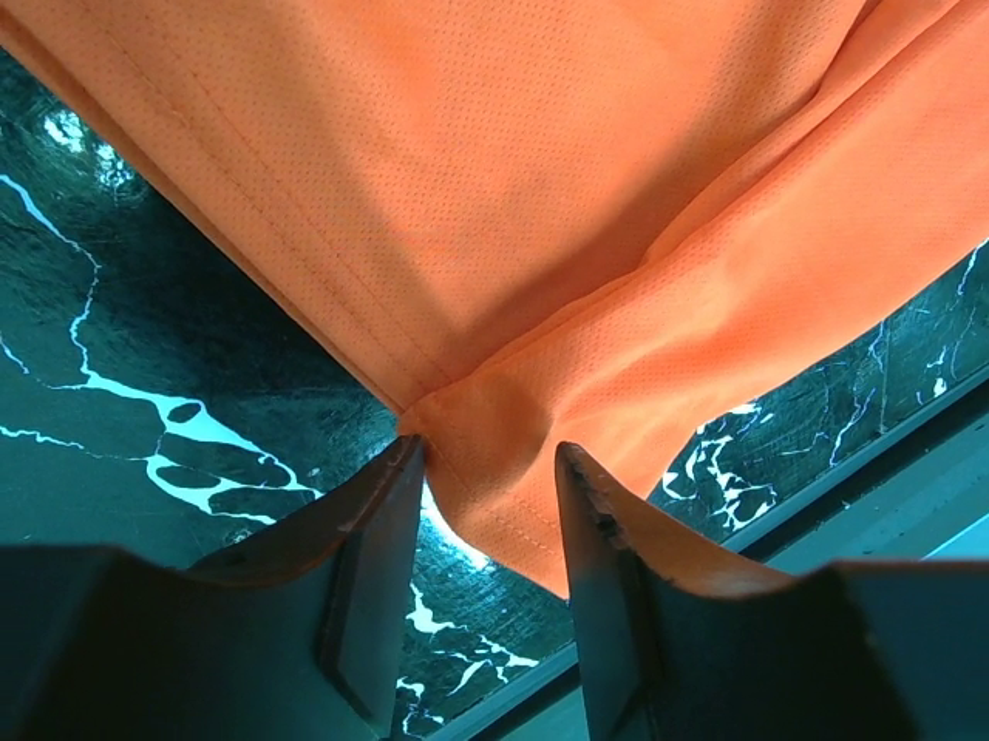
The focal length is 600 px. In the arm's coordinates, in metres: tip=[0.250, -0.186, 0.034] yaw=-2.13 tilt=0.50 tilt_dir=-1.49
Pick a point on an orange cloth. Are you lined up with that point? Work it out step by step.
Orange cloth: pixel (581, 223)
Spot straight below the gripper: (489, 454)
Offset right in the picture ≈ 0.030 m
Offset up in the picture ≈ 0.050 m
Picture right, in the arm's axes = (cos(yaw), sin(yaw)) = (cos(-2.13), sin(-2.13)) = (-0.531, -0.848)
Picture up, in the arm's axes = (-sin(yaw), cos(yaw)) = (0.848, -0.531)
Move = offset right * picture right + offset up * picture up = 0.030 * (-0.531, -0.848) + 0.050 * (0.848, -0.531) = (0.026, -0.052) m
Goal = tip + move = (0.250, -0.186) + (0.026, -0.052) = (0.276, -0.238) m
Length of the move = sqrt(0.026^2 + (-0.052)^2) = 0.058 m
Lined up (within 0.02 m)? 0.058 >= 0.02, so no
